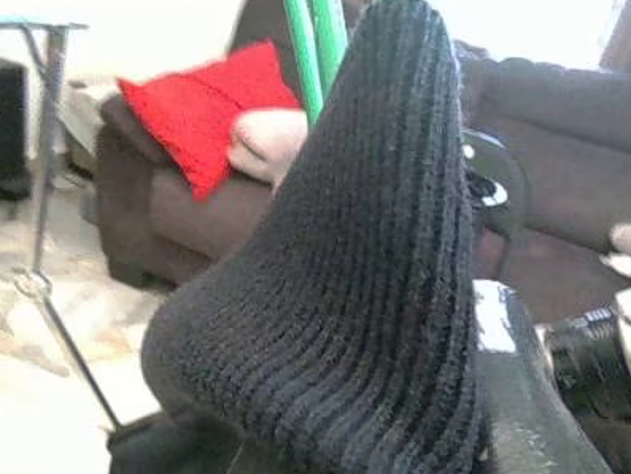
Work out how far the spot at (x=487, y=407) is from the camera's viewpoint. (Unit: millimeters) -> Estimated at 61 mm.
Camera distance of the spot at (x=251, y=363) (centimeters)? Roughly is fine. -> About 6 cm.
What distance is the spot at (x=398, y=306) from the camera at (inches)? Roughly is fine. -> Around 2 in.
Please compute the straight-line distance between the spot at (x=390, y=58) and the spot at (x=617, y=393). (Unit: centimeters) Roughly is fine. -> 31 cm
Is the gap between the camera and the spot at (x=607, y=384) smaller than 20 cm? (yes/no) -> no
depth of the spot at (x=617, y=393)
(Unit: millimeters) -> Its depth is about 321 mm.
